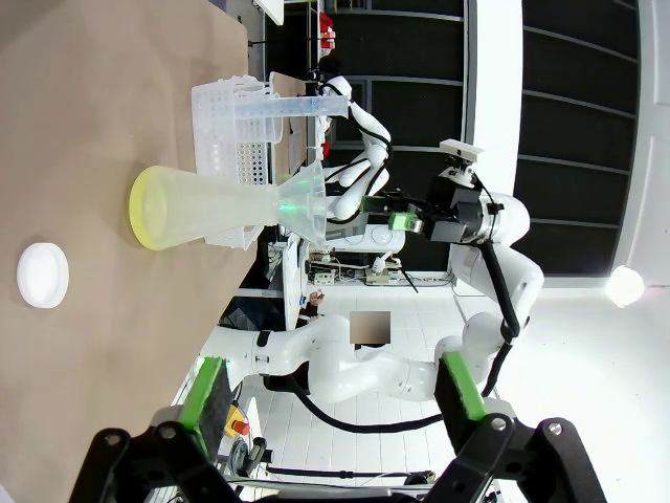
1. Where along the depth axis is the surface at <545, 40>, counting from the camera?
3596 millimetres
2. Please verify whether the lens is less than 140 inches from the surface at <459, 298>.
no
